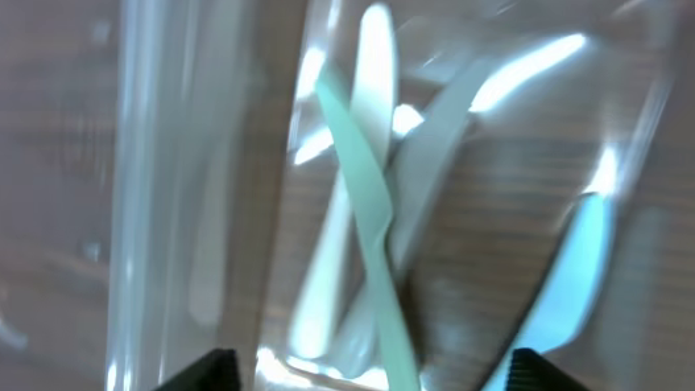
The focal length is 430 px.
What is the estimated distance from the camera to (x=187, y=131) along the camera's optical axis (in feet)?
0.75

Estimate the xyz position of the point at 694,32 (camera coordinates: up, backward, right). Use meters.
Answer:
(0.069, -0.175, 0.147)

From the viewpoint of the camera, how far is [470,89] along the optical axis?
0.644ft

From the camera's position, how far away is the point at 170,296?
249 mm

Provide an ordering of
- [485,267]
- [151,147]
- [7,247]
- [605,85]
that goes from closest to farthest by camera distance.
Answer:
[605,85] → [485,267] → [151,147] → [7,247]

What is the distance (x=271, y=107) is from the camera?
0.22m

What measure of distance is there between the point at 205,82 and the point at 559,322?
0.21 meters

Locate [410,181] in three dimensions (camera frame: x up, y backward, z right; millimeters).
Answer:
(7, -210, 31)

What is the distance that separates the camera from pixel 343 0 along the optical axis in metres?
0.20

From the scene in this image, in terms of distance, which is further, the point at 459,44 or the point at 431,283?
the point at 431,283

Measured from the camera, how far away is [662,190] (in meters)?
0.19

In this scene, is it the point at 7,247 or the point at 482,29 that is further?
the point at 7,247

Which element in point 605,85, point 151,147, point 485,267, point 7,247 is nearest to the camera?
point 605,85

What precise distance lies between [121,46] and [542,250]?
0.771 feet

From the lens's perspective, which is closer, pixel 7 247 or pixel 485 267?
pixel 485 267

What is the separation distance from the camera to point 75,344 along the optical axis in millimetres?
269

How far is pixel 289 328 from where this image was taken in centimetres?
23.8

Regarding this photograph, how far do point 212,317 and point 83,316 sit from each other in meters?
0.09

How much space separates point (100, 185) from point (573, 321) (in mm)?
261

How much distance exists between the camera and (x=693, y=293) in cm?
19.5

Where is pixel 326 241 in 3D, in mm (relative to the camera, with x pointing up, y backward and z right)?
(-24, -224, -11)

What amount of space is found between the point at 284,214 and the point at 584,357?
0.564 feet

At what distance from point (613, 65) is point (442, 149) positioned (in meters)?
0.08
